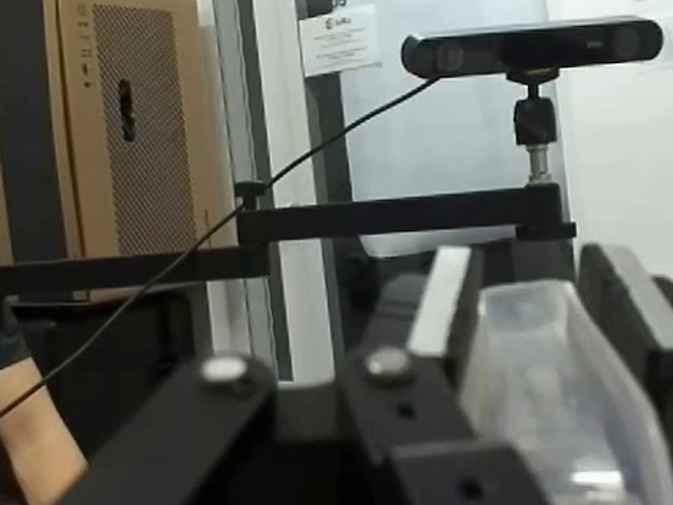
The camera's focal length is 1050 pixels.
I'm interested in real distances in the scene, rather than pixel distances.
Query: Distance, the spot at pixel (87, 370) to the spot at pixel (138, 281)? Reply in plain English.
Result: That's roughly 5.5 feet.
Query: Camera-to-spot at pixel (52, 13) range? Reply in plain English.
Result: It's roughly 8.5 feet from the lens.
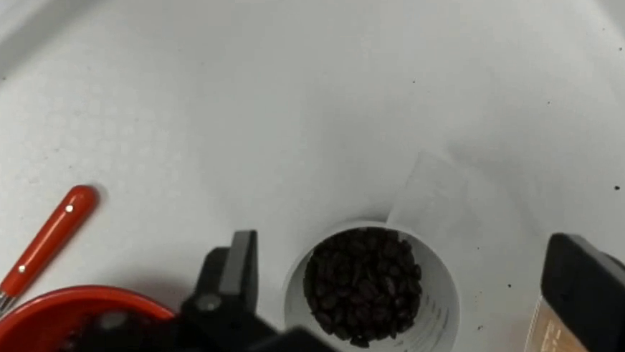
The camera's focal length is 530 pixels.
Query: Distance, the spot at pixel (492, 212) to the spot at pixel (276, 168)? Reply in plain English.
Result: That's roughly 0.4 feet.
Query: Camera-to-spot at pixel (276, 168) range? Reply in plain English.
Result: It's roughly 1.1 feet from the lens.
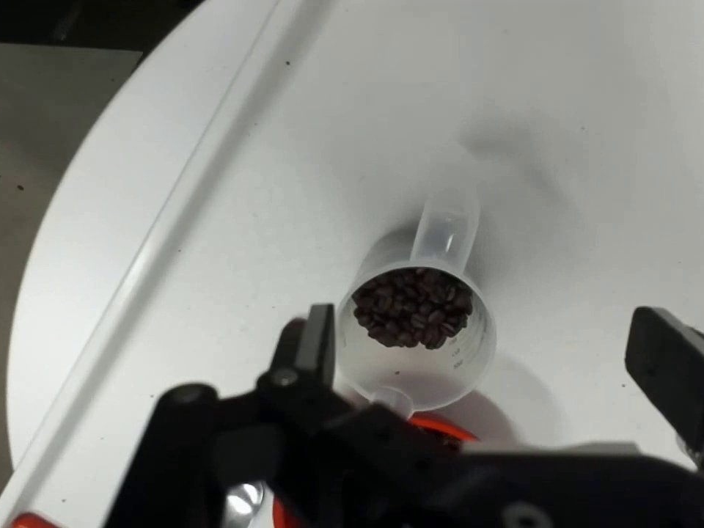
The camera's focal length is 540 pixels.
Query: Distance, the spot at pixel (283, 441) to the spot at pixel (56, 430)? Reply in plain English.
Result: That's roughly 1.2 feet.
Query: Camera-to-spot at pixel (284, 22) range? Reply in plain English.
Result: It's roughly 0.9 feet from the lens.
